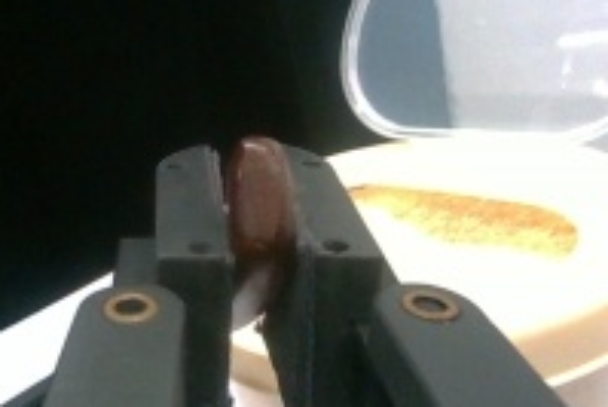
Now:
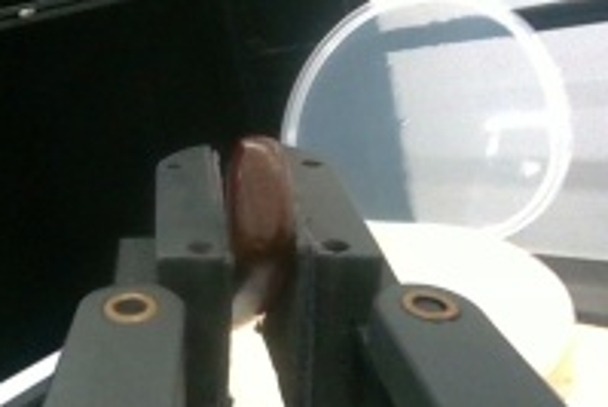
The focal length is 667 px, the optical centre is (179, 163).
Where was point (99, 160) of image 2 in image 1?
[138, 96]
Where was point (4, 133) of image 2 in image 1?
[43, 67]
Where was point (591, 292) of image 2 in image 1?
out of view
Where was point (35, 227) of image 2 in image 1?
[74, 163]
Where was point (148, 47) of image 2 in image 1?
out of view
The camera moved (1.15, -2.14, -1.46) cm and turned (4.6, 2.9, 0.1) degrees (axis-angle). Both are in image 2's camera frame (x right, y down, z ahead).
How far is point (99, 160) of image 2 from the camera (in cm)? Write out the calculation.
Same point in image 1: (138, 96)
Lens distortion: small
Corrected for the turn = (138, 96) rotated by (-4.6, -2.9, -0.1) degrees = (104, 150)
Shift in y = 150 - 160 = -10 px
Pixels from centre = 150 - 163 = -13 px
Depth = (focal length * move down - pixels from centre * move ahead) / shift = (667 * (-2.14) - (-13) * (-1.46)) / (-10) = (-1427.38 - 18.98) / (-10) = -1446.36 / (-10) = 144.6 cm
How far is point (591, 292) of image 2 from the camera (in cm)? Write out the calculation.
Same point in image 1: out of view, so can't triangulate
Depth ≈ 165.8 cm
